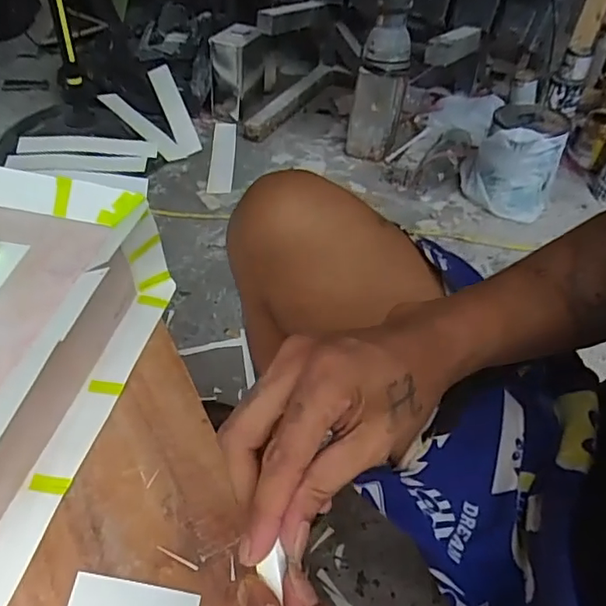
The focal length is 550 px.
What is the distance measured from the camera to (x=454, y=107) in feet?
5.225

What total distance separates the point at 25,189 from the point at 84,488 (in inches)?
14.74

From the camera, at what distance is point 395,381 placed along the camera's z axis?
0.840 ft

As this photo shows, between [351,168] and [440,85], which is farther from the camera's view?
[440,85]

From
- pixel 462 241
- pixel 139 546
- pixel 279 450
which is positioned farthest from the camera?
pixel 462 241

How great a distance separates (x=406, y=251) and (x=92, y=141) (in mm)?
1206

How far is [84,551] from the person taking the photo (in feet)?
1.672

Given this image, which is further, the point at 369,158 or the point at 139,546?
the point at 369,158

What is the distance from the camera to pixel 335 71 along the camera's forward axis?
1.757m

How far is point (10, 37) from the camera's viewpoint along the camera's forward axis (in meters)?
1.883

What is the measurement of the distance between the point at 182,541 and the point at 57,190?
0.436m

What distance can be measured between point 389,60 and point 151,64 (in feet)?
2.542

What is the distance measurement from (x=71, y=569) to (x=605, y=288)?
19.80 inches

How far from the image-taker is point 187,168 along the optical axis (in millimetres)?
1429

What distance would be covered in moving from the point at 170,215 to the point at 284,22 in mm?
628

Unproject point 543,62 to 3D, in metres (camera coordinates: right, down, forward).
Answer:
(0.636, -0.643, 1.525)

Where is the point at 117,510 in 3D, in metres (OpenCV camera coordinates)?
(-0.188, 0.210, 0.539)

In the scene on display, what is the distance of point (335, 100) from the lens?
1.837 metres

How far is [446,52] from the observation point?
127.5 cm

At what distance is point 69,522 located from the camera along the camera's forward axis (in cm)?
53.1

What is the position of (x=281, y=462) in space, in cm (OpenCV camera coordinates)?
(-1.0, 6.8, 23.5)

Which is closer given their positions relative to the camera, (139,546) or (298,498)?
(298,498)

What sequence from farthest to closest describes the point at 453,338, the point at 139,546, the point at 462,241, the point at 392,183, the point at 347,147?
the point at 347,147, the point at 392,183, the point at 462,241, the point at 139,546, the point at 453,338
